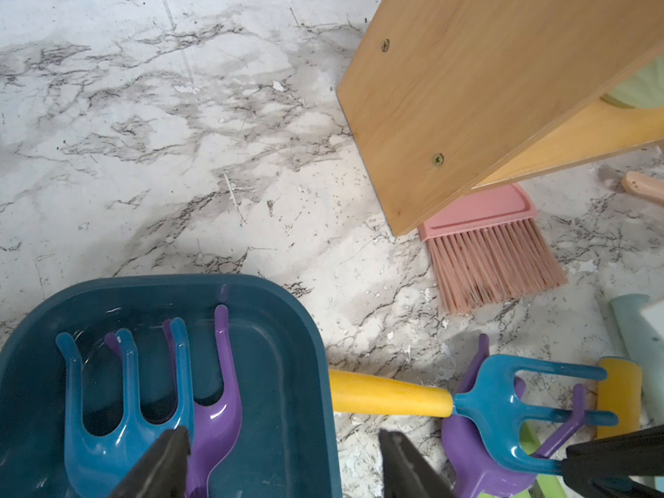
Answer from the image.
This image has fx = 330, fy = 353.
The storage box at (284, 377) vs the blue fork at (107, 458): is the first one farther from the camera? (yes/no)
Yes
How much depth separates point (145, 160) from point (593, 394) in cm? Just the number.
5.2
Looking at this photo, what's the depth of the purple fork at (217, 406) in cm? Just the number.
19.9
